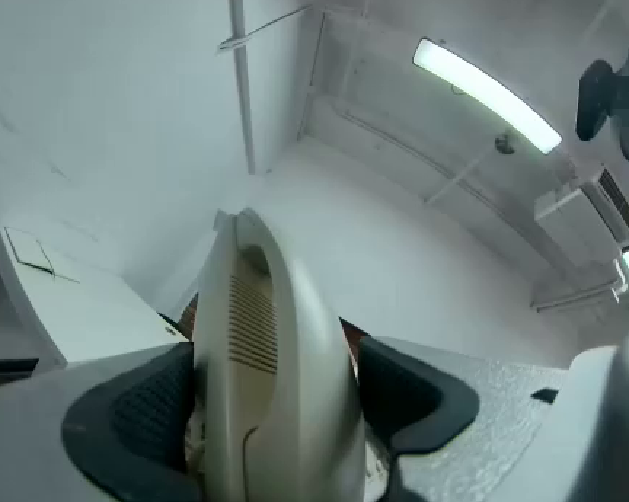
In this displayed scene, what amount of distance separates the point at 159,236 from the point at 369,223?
1.975 m

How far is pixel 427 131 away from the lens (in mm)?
2060

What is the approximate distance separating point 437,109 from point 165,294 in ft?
10.097

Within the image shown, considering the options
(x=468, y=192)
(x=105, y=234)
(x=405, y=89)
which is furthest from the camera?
(x=468, y=192)

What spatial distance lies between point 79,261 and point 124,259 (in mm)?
320

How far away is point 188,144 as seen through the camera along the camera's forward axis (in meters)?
1.057

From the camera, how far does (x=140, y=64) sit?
514 millimetres

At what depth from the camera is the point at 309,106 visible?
2.178 metres

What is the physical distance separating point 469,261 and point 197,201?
303.3 cm

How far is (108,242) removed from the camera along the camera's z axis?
83.9cm

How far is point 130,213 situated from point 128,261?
351 mm

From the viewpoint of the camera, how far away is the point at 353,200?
240.1cm

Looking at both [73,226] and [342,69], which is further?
[342,69]

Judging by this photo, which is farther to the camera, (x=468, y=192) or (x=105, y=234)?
(x=468, y=192)

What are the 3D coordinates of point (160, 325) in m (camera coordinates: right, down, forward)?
(-0.770, 0.400, 0.933)

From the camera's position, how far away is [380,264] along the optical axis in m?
2.247

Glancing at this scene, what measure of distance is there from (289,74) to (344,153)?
1.256m

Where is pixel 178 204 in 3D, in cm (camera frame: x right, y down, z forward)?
(-90.4, -31.0, 126.9)

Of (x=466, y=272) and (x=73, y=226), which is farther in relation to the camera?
(x=466, y=272)

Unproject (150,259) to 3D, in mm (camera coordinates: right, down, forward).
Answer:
(-1127, 77, 1266)

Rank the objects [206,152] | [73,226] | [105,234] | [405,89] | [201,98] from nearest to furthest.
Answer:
[73,226] → [105,234] → [201,98] → [206,152] → [405,89]

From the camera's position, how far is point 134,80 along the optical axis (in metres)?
0.538

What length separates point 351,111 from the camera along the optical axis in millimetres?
2184
